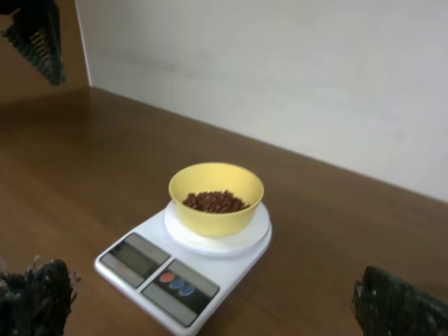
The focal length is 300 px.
Left/right offset of the scale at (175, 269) with respect to the end effector? I need it in mm. Answer in a sentence. -> The left/right gap between the gripper fingers and the scale measures 49mm left.
Please say whether the bowl at (211, 176) lies to the right of the robot's hand. -> No
how much further does the gripper need to advance to be level with the bowl at (211, 176)
I need it in mm. Answer in a sentence. -> Ignoring sideways offset, the bowl at (211, 176) is ahead of the fingertips along the approach axis by 323mm.
How much approach distance remains between the fingertips and the scale? I need it in mm. Answer in a sentence. -> Depth-wise, along the approach, the scale lies in front of the fingers by 195mm.
